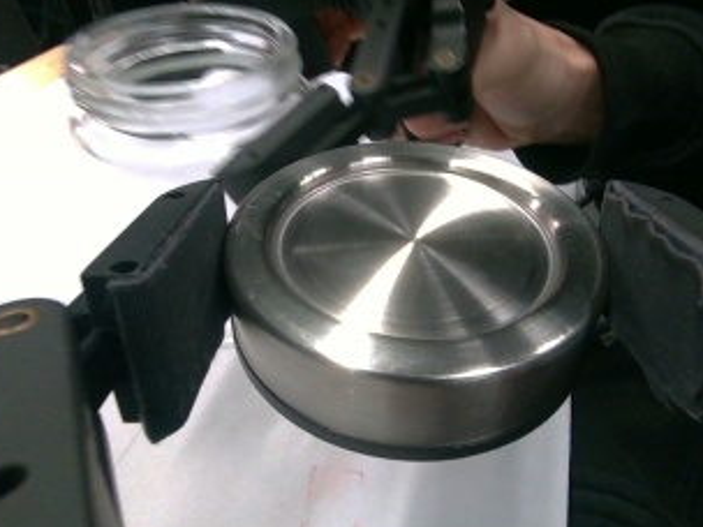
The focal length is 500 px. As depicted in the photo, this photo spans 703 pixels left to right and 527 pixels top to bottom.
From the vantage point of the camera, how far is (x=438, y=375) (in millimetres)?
79

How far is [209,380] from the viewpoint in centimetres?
27.0

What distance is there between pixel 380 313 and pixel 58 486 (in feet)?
0.180

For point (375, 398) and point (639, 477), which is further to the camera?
point (639, 477)

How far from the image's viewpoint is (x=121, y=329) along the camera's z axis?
0.247 ft

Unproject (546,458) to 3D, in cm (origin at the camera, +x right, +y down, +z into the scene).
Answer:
(9.5, 9.5, 23.8)

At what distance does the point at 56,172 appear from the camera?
1.356ft

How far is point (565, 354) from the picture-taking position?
84 millimetres

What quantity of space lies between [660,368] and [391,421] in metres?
0.049

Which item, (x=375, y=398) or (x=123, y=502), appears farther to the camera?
(x=123, y=502)

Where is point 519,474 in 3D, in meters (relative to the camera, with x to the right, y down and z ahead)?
(0.079, 0.100, 0.232)

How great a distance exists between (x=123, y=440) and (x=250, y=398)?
2.41 inches

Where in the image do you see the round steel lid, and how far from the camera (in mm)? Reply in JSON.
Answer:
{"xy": [415, 292], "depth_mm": 95}

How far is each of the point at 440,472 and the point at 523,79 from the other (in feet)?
0.587

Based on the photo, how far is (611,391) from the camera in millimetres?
267

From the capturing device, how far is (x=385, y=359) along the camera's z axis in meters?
0.082

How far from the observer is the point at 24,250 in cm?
34.4

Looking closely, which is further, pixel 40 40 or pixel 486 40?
pixel 40 40
